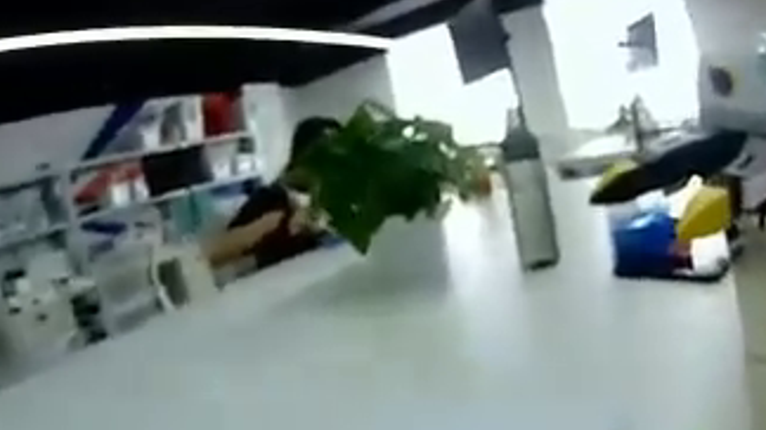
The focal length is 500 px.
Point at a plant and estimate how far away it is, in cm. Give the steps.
Location: (384, 166)
Endpoints: (312, 204), (453, 132)
Size in the image = √((453 - 312)² + (204 - 132)²) = 158 px
True size ≈ 27.8 cm
Distance = focal length · true size / size in the image = 500 · 27.8 / 158 = 88.0 cm
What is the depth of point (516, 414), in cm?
40.6
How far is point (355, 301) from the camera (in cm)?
89.4
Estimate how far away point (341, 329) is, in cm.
75.5
